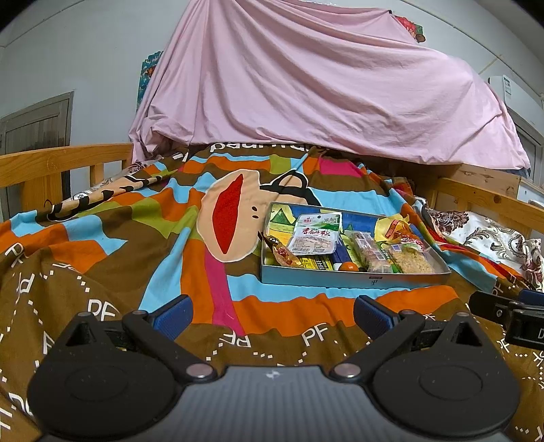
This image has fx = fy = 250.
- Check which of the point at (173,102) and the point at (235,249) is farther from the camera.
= point at (173,102)
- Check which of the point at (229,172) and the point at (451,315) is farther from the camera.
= point at (229,172)
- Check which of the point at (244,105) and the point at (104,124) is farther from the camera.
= point at (104,124)
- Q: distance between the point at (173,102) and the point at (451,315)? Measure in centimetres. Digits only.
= 103.0
